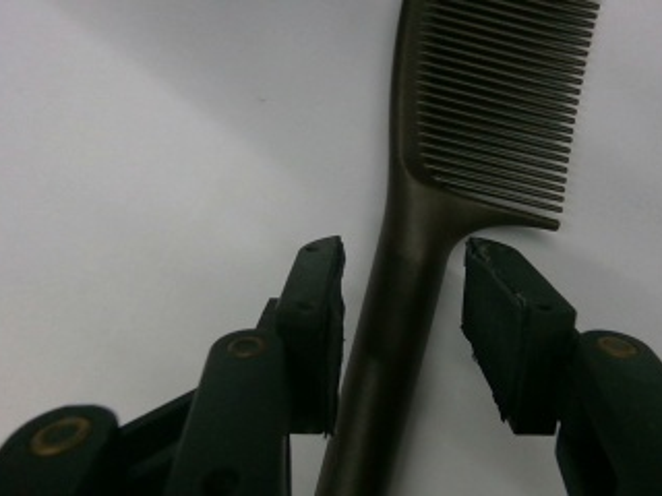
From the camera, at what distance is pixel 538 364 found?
0.231 feet

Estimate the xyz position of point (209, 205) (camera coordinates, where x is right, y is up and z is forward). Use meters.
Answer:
(-0.035, 0.012, 0.133)

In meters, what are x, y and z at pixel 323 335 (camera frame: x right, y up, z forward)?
(-0.001, -0.014, 0.072)

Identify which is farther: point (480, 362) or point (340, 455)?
point (340, 455)

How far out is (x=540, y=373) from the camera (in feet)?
0.232

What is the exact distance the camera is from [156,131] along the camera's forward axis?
0.446 feet

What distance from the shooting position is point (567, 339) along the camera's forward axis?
0.069m

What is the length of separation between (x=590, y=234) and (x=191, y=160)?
11.4 centimetres

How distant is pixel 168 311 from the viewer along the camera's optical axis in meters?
0.135

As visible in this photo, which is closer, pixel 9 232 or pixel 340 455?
pixel 340 455

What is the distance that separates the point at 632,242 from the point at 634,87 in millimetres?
42

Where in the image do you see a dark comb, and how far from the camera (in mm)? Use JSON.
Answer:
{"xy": [499, 110], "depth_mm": 115}

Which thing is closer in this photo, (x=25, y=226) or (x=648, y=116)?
(x=648, y=116)

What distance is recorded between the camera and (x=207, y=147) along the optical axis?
133 millimetres

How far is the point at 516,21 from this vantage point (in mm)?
116

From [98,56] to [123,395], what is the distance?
0.101m

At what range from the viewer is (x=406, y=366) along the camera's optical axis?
0.371 ft
